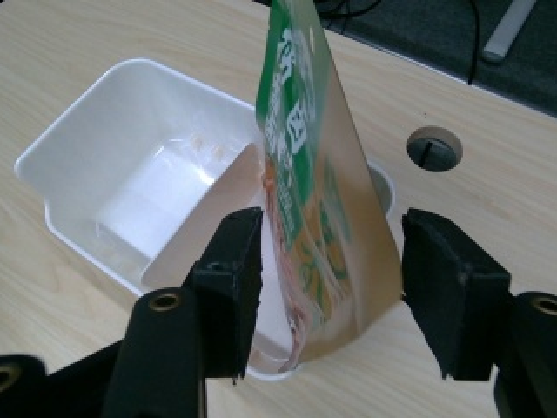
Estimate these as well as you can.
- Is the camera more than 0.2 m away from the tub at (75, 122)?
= yes
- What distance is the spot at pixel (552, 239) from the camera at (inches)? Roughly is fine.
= 11
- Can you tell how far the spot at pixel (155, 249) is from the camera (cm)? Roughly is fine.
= 32
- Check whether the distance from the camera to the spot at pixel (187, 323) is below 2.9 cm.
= no
